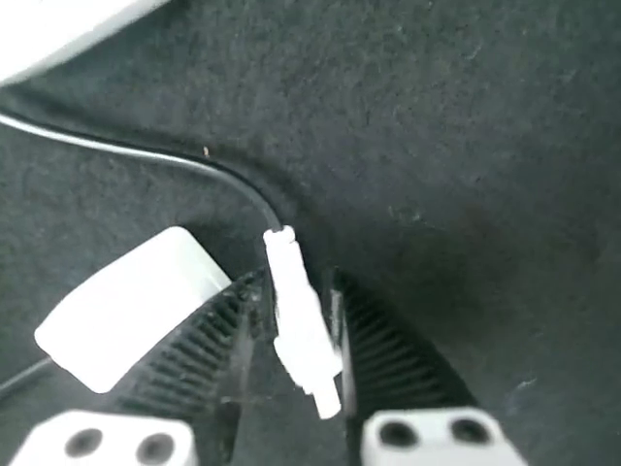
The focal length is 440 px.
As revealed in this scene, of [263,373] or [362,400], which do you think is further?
[263,373]

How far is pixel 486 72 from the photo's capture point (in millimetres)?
101

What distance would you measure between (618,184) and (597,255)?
0.020m

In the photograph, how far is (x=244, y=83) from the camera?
10.3 centimetres

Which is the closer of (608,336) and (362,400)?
(362,400)

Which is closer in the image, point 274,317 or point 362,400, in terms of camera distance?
point 362,400

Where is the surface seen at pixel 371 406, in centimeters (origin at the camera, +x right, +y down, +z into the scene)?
(1.2, 3.4, 8.3)

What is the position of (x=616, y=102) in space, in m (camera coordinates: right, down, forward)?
(0.072, -0.029, 0.102)

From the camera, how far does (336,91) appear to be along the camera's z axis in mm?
103

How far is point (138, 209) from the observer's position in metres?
0.118

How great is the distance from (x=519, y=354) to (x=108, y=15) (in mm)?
140

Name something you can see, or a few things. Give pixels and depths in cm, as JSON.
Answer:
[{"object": "white block", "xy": [126, 306], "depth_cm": 12.2}, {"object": "slim white plug", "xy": [302, 326], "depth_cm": 12.0}]

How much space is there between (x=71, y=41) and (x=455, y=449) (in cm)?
10.5

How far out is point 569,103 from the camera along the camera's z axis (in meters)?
0.103

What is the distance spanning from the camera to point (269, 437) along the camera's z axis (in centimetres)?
15.3

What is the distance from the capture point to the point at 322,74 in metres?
0.102

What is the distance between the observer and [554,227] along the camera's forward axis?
116mm

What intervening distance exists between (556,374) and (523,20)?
0.104m
